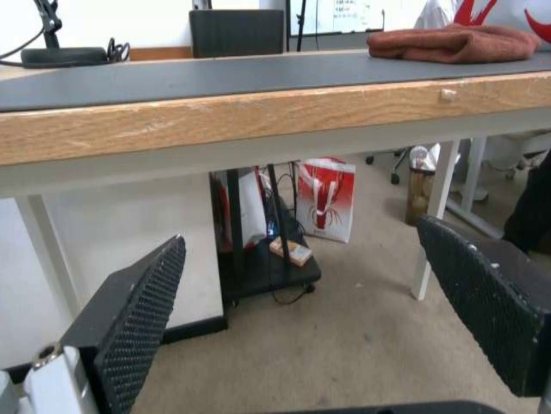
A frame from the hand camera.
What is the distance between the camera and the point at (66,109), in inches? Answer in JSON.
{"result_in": 6.2}
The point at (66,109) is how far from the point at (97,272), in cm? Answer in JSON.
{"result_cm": 94.2}
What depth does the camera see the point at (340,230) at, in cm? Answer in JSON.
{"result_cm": 148.0}
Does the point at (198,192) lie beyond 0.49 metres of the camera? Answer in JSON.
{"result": true}
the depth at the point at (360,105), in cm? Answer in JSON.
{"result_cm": 18.9}
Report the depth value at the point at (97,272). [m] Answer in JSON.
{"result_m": 0.941}
